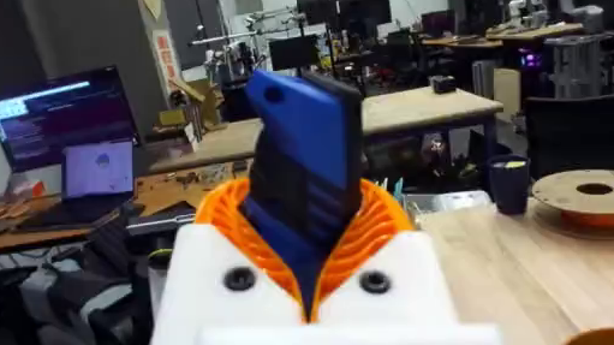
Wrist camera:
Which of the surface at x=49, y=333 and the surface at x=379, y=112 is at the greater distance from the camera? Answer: The surface at x=379, y=112
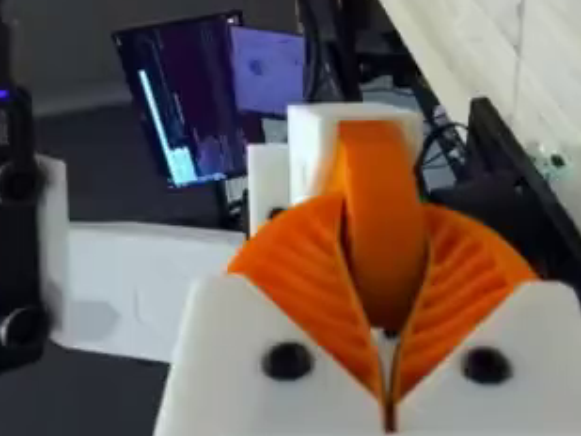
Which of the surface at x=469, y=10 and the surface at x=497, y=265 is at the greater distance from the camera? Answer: The surface at x=469, y=10
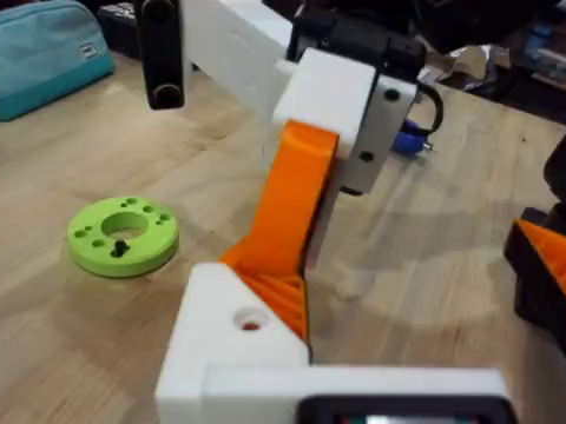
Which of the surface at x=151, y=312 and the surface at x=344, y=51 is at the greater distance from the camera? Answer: The surface at x=151, y=312
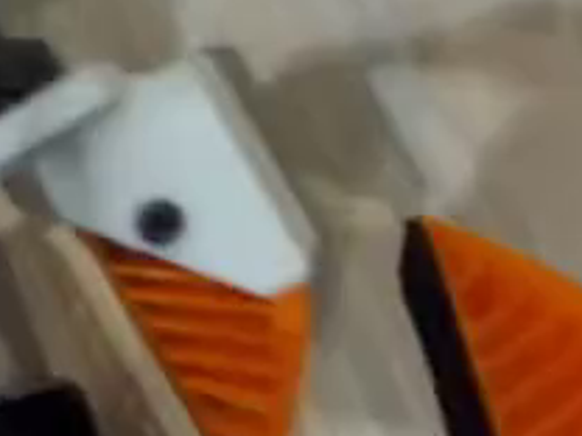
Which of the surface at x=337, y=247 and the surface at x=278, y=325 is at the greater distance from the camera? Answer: The surface at x=337, y=247
